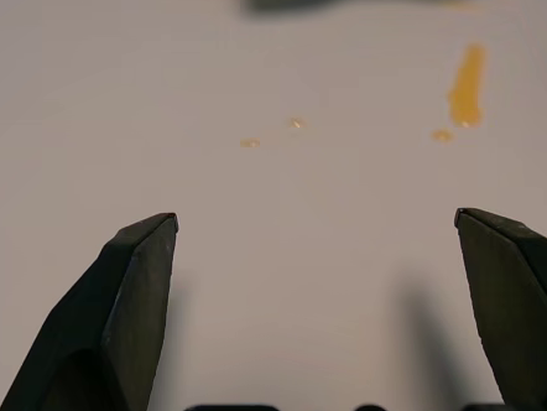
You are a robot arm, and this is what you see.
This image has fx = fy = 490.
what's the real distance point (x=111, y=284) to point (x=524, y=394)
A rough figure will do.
3in
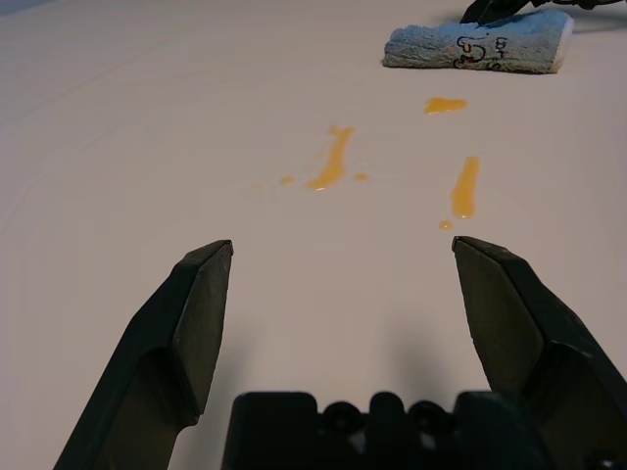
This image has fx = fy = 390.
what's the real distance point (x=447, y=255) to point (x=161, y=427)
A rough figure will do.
6in
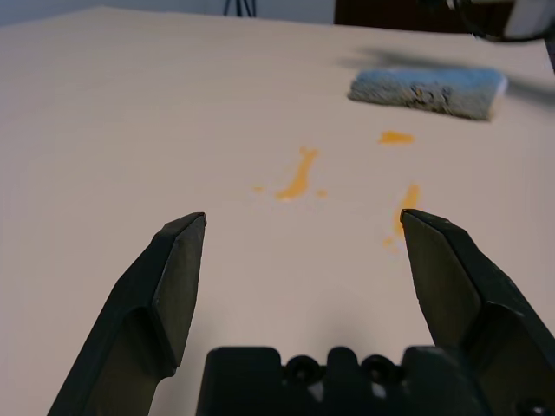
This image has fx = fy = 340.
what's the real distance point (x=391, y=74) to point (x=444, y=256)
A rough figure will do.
15in
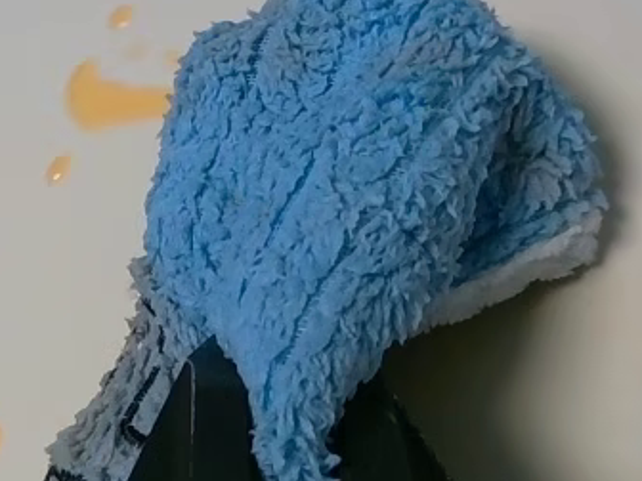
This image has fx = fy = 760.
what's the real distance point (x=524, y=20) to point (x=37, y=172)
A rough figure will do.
5in
